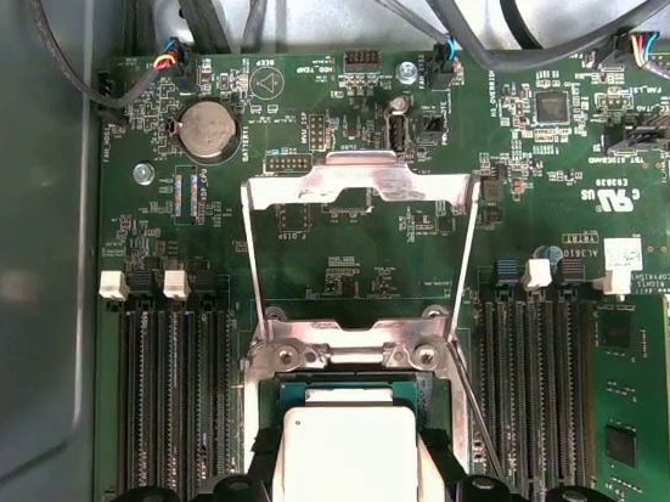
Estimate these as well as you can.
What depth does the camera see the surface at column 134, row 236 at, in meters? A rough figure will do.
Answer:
About 0.17m
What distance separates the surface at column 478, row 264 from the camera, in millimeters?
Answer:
About 169mm
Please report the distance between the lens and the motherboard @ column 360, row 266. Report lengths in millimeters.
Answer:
About 169mm
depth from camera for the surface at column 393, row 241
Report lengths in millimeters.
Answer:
About 170mm
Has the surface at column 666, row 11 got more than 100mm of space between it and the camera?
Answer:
Yes
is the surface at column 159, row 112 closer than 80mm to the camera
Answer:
No
